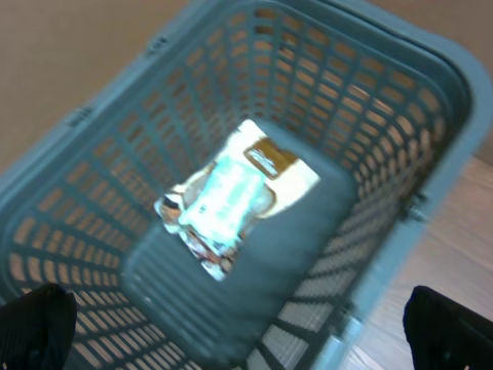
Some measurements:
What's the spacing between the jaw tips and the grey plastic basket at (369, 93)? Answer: roughly 36.6 cm
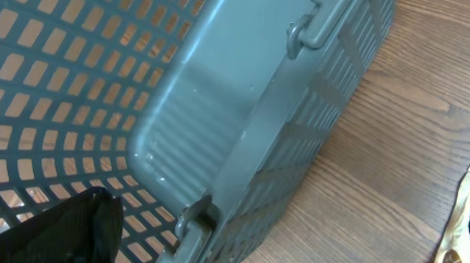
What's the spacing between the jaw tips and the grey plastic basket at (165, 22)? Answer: roughly 38.7 cm
